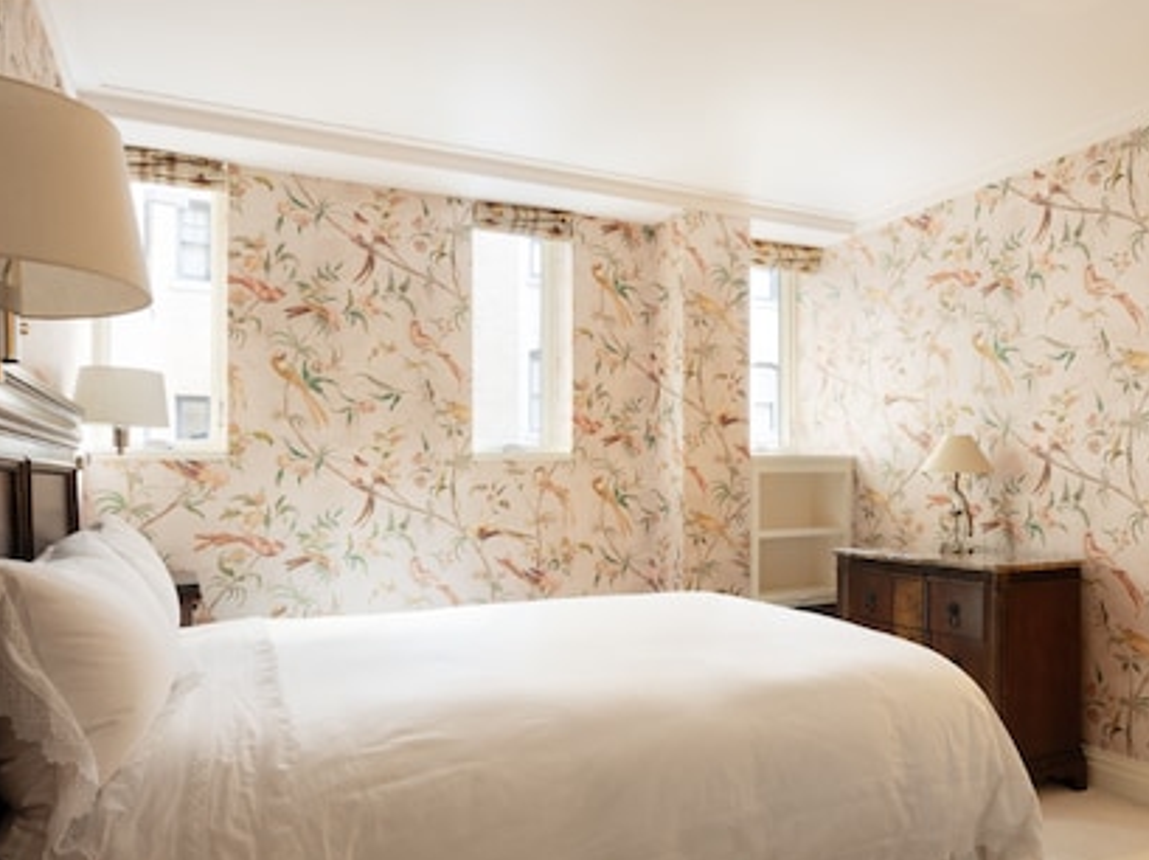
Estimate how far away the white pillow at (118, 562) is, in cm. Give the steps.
Opposite edges: (44, 551), (181, 623)
True size: about 38.9 cm
Apparent size = sqrt((181 - 44)^2 + (623 - 551)^2) = 155 px
Focal length: about 870 px
Distance = focal length * true size / apparent size = 870 * 38.9 / 155 = 218.3 cm
